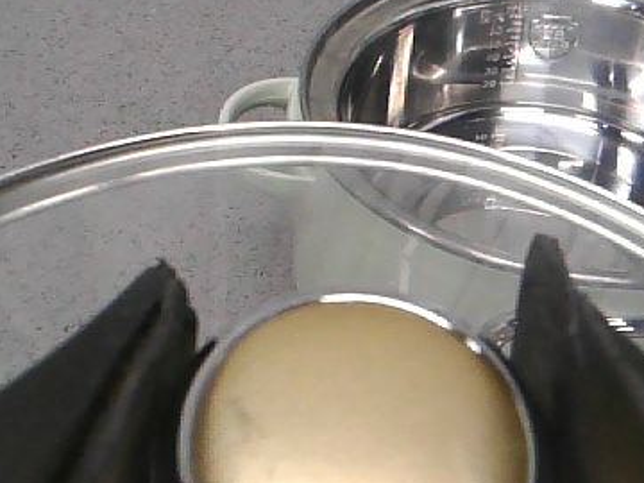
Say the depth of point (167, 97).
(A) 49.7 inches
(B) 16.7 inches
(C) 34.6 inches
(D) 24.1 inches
(D) 24.1 inches
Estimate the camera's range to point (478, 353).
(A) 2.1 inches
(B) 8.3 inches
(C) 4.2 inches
(C) 4.2 inches
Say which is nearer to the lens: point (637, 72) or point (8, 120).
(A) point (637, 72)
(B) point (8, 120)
(A) point (637, 72)
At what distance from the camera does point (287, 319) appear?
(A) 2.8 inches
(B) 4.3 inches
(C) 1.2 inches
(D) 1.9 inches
(B) 4.3 inches
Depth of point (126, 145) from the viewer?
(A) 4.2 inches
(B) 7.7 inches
(B) 7.7 inches
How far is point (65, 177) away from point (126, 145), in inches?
0.6 inches.
